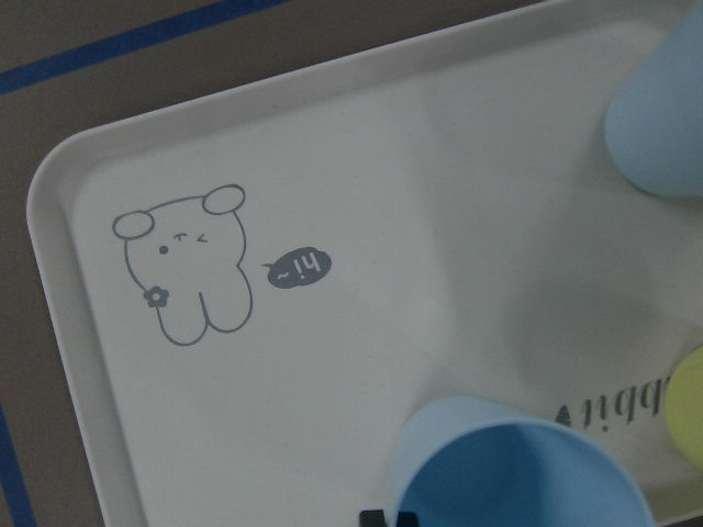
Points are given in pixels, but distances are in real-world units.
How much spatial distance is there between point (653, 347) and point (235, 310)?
177mm

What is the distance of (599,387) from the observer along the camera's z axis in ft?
0.701

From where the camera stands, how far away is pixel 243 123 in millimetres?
221

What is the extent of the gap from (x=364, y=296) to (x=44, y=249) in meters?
0.137

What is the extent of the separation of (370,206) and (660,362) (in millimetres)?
138

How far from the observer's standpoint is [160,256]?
8.68 inches

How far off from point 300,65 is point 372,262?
94 mm

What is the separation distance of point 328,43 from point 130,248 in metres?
0.125

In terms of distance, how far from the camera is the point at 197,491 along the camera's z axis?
213mm

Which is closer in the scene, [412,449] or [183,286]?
[412,449]

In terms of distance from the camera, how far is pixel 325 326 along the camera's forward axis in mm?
218

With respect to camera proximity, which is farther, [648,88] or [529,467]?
[529,467]

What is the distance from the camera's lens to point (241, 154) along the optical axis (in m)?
0.222

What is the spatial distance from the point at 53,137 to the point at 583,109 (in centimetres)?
23.3

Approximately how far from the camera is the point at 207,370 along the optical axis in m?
0.217

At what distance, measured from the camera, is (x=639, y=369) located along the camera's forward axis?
0.701 ft

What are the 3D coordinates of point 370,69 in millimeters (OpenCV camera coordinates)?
(8, -84, 217)

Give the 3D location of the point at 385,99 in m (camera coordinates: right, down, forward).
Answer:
(0.014, -0.073, 0.222)

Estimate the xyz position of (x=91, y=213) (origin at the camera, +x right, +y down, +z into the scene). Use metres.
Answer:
(-0.113, -0.023, 0.221)

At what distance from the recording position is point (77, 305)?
21.9 centimetres

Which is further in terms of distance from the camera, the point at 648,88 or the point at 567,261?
the point at 567,261
